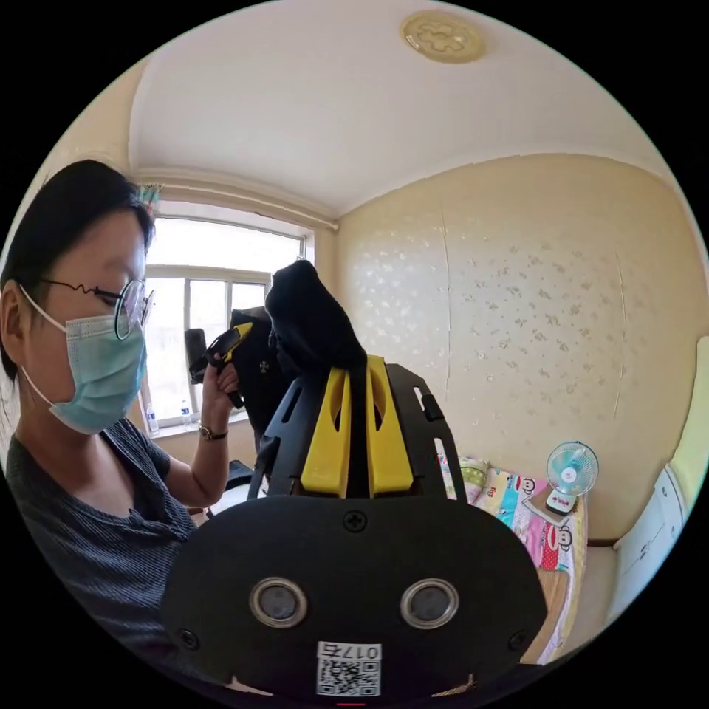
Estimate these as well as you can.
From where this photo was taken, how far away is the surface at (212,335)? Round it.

142 centimetres.

